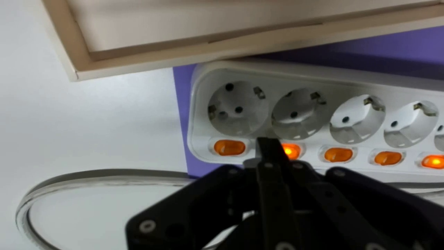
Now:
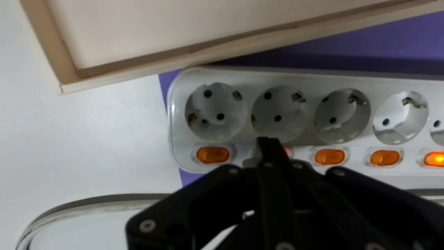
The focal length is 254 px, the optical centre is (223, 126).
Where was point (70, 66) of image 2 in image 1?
[83, 49]
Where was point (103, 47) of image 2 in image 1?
[119, 28]
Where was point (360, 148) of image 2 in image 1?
[367, 148]
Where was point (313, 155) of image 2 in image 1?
[323, 152]
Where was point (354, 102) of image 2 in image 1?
[369, 105]
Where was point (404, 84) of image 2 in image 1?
[422, 93]
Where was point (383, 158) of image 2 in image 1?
[387, 159]
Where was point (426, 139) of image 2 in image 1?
[429, 144]
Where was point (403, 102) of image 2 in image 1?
[414, 107]
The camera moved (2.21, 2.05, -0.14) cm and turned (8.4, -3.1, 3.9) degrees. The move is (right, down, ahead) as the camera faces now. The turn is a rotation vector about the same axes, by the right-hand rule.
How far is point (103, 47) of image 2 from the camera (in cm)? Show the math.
In image 1: (119, 28)
Lens distortion: small
Corrected for the turn = (119, 28) rotated by (-8.4, 3.1, -3.9) degrees = (134, 77)
Shift in x = 134 - 103 = 31 px
Pixels from centre = 134 - 223 = -89 px
Depth = (focal length · move right - pixels from centre · move ahead) / shift = (254 · 2.21 - (-89) · (-0.14)) / 31 = (561.34 - 12.46) / 31 = 548.88 / 31 = 17.7 cm
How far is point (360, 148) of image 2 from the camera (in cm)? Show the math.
In image 1: (367, 148)
Lens distortion: small
Corrected for the turn = (367, 148) rotated by (-8.4, 3.1, -3.9) degrees = (392, 177)
Shift in x = 392 - 360 = 32 px
Pixels from centre = 392 - 223 = 169 px
Depth = (focal length · move right - pixels from centre · move ahead) / shift = (254 · 2.21 - 169 · (-0.14)) / 32 = (561.34 - (-23.66)) / 32 = 585 / 32 = 18.3 cm
